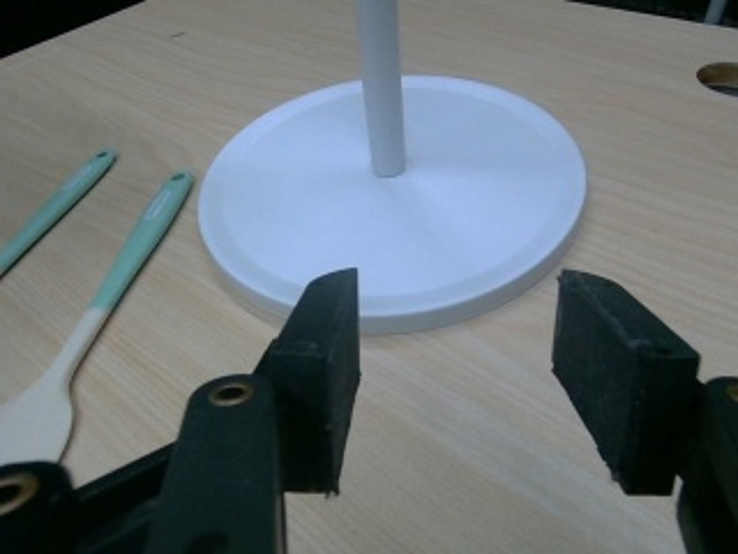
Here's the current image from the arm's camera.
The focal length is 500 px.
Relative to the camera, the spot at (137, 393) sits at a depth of 21 centimeters.
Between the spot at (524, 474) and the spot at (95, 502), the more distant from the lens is the spot at (524, 474).
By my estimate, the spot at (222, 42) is 45 centimeters from the camera.
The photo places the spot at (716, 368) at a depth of 18 centimeters.
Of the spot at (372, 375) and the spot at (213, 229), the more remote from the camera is the spot at (213, 229).
